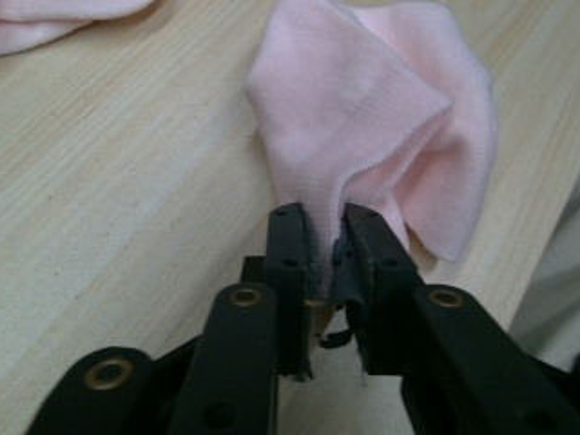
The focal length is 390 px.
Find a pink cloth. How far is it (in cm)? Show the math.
Pixel: (368, 84)
Edges: (264, 140), (495, 117)
Size in pixels = √((495 - 264)² + (140 - 117)²) = 232 px
Physical size ≈ 5.8 cm
Distance from the camera = focal length · physical size / size in pixels = 390 · 5.8 / 232 = 9.8 cm
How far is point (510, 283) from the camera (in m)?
0.123
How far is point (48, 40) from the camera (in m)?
0.131
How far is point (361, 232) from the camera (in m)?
0.086
